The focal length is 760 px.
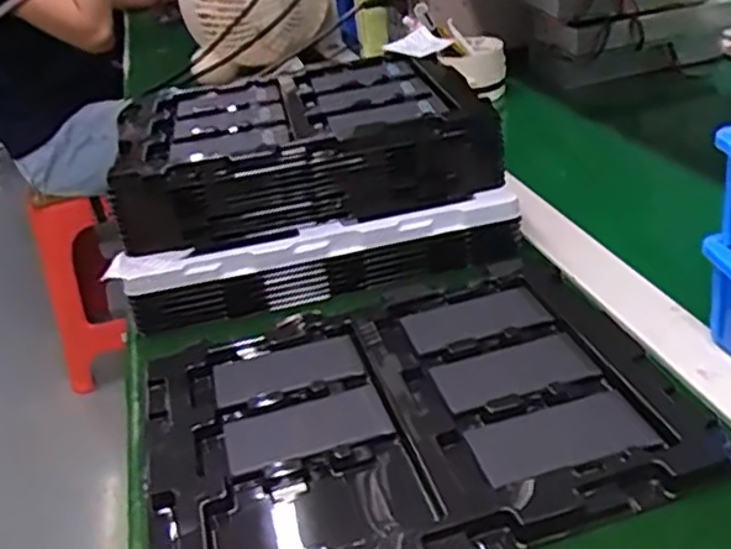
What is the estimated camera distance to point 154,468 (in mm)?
406

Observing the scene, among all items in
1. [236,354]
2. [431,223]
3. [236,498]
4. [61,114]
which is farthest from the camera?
[61,114]

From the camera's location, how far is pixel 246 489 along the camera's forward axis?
15.35 inches

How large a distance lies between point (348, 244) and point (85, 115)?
1.018 metres

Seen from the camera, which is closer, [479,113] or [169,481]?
[169,481]

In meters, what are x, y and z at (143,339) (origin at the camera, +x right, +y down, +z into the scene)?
(-0.154, 0.045, 0.531)

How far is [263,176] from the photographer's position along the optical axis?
540 millimetres

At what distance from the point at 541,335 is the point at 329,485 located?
0.163 metres

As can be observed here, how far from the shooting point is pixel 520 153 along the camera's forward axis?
0.918 metres

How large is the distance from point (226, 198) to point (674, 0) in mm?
597

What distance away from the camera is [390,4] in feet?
3.378

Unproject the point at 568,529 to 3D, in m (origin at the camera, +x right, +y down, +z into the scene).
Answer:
(0.091, 0.115, 0.343)

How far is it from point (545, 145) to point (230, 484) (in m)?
0.659

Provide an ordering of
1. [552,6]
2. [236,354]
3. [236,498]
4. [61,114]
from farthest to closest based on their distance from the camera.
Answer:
[61,114], [552,6], [236,354], [236,498]

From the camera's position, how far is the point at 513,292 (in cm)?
52.0

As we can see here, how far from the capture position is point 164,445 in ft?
1.386

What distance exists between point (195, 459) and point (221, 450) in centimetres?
1.4

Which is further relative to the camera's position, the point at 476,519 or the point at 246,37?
the point at 246,37

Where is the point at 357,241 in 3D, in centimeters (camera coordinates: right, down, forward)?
(-0.6, -2.3, 53.6)

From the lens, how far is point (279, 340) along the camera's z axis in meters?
0.494

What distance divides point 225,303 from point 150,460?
0.483 feet

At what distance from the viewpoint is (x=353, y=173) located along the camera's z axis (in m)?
0.544

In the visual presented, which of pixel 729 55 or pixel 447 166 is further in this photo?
pixel 729 55
